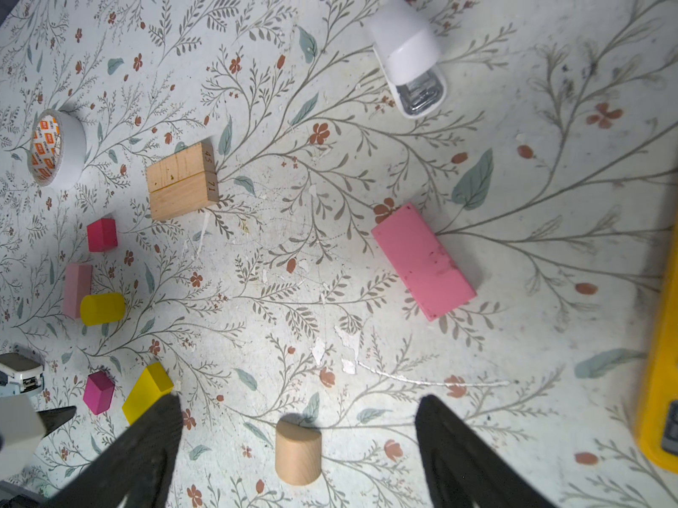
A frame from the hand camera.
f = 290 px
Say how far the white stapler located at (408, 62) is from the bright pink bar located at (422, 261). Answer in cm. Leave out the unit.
9.7
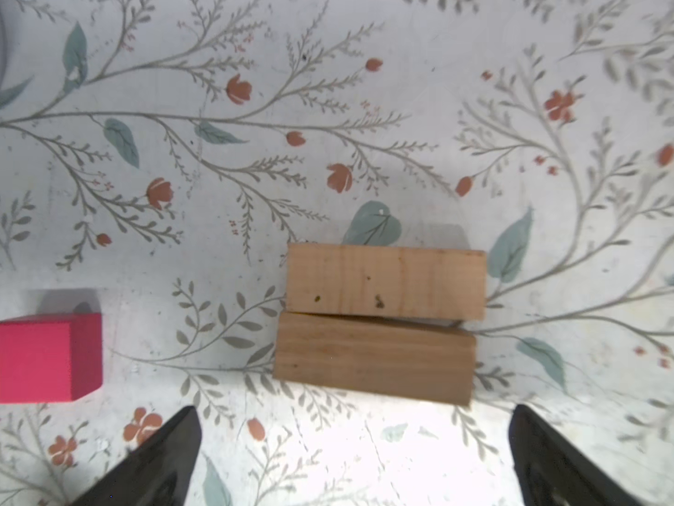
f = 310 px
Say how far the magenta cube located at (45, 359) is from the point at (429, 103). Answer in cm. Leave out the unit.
17.8
